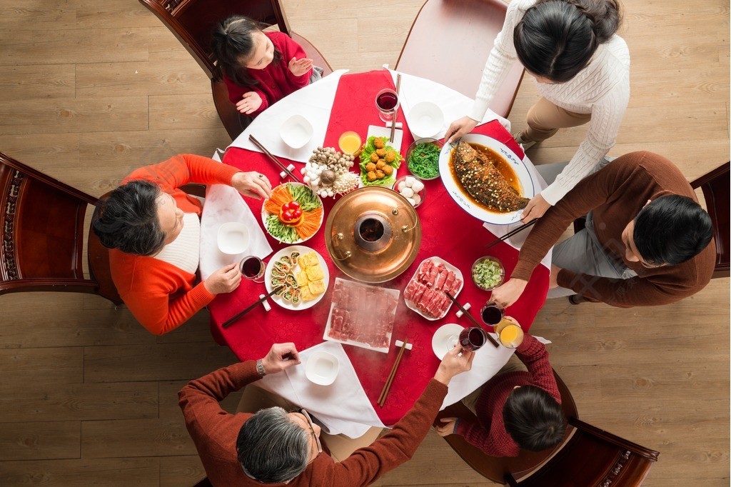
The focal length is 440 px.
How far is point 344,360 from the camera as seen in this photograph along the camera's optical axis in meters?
1.78

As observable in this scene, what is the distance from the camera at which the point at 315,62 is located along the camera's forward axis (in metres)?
2.41

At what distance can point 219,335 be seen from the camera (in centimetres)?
199

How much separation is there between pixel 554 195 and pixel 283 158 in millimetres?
1143

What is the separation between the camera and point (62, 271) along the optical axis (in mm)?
1930

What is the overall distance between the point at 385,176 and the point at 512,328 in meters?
0.81

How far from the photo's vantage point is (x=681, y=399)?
2.74 meters

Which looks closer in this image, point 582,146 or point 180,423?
point 582,146

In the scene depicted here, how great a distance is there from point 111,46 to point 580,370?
382 cm

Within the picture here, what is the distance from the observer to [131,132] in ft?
9.81

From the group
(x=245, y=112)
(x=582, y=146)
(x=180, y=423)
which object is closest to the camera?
(x=582, y=146)

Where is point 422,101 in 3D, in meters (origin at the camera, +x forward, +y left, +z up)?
(1.92, -0.25, 0.62)

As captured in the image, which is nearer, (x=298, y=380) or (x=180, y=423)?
(x=298, y=380)

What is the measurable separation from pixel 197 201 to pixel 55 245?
621mm

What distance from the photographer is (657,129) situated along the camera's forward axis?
2922 millimetres

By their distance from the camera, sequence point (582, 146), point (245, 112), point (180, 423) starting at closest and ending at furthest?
point (582, 146) → point (245, 112) → point (180, 423)

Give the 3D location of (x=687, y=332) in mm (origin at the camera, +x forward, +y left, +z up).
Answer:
(2781, -2042, -564)

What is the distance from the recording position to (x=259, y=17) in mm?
2182

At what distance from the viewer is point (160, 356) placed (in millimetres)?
2795

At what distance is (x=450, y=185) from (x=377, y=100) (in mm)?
471

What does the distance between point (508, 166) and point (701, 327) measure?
6.51 feet

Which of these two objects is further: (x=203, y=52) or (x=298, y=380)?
(x=203, y=52)

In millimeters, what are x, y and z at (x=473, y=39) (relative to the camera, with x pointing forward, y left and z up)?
(2340, -578, 1089)
